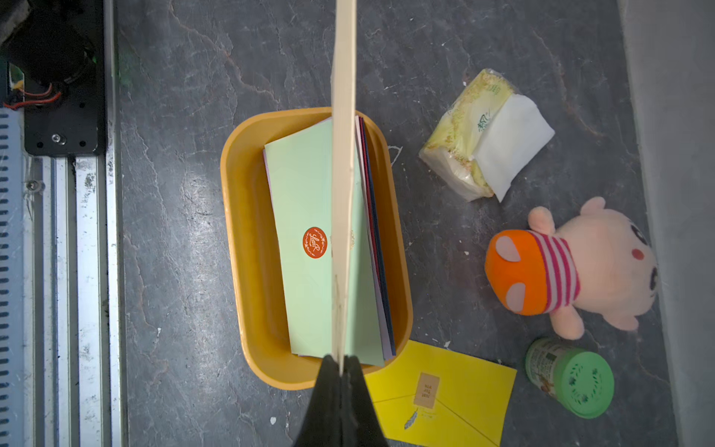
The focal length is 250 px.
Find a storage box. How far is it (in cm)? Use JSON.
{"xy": [240, 232], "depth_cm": 24.8}
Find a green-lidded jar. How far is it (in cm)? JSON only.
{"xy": [572, 380], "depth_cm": 28.3}
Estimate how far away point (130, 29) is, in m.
0.29
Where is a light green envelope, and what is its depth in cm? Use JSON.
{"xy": [301, 194], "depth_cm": 26.4}
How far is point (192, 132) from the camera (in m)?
0.29
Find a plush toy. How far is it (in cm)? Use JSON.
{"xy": [572, 266], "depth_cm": 26.9}
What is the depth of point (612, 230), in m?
0.27
